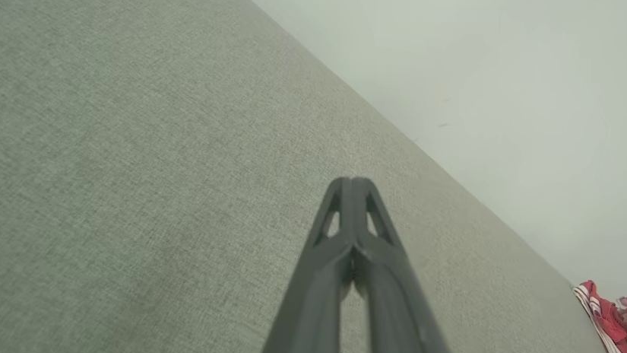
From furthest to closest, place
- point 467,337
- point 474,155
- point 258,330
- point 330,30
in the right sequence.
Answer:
point 474,155
point 330,30
point 467,337
point 258,330

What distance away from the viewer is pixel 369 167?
0.332 metres

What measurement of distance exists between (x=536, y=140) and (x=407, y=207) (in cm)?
46.4

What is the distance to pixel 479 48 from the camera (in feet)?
1.896

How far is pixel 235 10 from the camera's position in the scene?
1.228ft

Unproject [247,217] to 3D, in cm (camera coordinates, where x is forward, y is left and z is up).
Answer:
(21.7, 3.8, -2.4)

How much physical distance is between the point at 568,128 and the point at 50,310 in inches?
29.65

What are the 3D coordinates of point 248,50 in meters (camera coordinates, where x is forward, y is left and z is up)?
(0.330, 0.058, 0.112)

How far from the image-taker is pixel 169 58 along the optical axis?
10.13 inches

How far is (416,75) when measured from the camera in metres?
0.618

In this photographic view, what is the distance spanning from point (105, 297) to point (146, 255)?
25 millimetres

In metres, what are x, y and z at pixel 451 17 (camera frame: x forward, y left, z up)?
(0.559, -0.217, 0.249)

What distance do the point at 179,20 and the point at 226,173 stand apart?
0.149 meters

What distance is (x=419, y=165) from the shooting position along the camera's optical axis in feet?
1.386

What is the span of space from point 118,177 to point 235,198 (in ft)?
0.201

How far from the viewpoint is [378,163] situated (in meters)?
0.351

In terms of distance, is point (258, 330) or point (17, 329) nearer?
point (17, 329)

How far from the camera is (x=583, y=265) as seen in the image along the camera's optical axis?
796 millimetres

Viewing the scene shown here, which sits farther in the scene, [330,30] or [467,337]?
[330,30]

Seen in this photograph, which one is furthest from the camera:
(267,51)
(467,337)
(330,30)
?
(330,30)

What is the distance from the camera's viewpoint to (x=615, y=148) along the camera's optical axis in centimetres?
63.2

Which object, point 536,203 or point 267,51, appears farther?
point 536,203

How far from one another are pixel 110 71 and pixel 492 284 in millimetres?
366
